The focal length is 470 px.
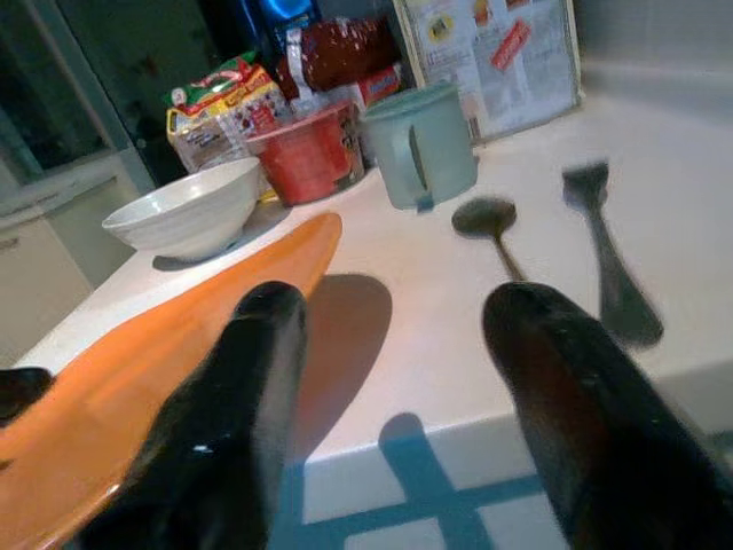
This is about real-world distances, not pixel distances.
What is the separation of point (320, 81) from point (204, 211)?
0.23m

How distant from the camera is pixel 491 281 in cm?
23.0

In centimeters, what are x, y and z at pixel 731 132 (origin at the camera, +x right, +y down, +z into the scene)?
(22.3, -8.6, 28.2)

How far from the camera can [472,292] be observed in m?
0.23

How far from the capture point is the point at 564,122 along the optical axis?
42.8 cm

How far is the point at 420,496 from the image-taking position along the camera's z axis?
17.7 cm

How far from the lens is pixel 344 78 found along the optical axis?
50.8 centimetres

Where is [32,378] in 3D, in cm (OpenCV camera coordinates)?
(-20.2, 6.4, 27.6)

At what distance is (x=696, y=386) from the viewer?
149mm

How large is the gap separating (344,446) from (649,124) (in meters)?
0.33

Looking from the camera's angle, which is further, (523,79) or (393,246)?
(523,79)

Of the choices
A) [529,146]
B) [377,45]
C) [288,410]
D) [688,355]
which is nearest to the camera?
[288,410]

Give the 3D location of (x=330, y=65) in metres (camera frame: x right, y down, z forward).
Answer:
(-0.042, -0.230, 0.511)

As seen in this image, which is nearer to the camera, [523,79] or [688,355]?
[688,355]

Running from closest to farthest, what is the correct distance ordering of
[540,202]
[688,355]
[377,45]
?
[688,355] → [540,202] → [377,45]

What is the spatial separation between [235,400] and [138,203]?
0.50m

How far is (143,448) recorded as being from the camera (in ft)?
0.20

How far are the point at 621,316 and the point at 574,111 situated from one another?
337 millimetres

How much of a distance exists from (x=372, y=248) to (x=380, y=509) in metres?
0.18

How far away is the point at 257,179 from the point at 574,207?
0.29m

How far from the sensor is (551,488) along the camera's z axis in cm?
7.7

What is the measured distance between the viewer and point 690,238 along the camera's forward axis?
0.20 m

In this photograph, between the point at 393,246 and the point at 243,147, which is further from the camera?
the point at 243,147
